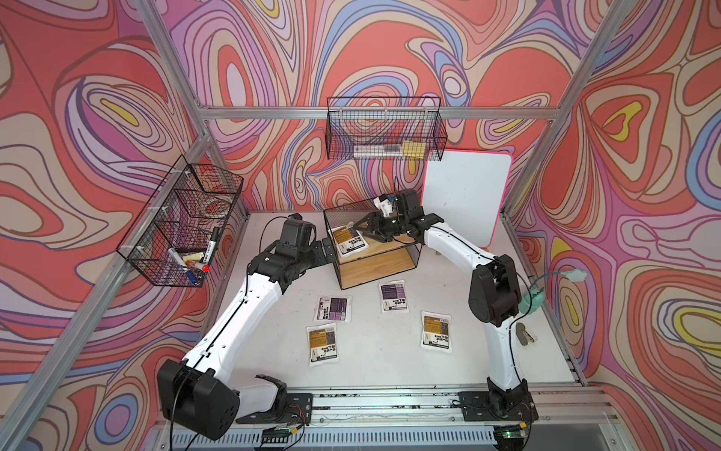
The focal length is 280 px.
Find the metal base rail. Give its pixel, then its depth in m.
(344, 418), 0.740 m
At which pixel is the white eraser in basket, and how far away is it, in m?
(384, 150), 0.844 m
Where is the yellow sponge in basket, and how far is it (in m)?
(420, 149), 0.926 m
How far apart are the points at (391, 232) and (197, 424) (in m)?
0.61
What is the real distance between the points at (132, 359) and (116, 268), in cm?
23.8
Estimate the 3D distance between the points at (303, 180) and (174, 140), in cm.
45.6
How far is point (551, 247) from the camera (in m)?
0.98
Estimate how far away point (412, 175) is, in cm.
113.4
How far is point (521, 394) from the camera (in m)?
0.66
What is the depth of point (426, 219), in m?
0.73
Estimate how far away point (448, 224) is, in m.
1.01
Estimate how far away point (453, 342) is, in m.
0.86
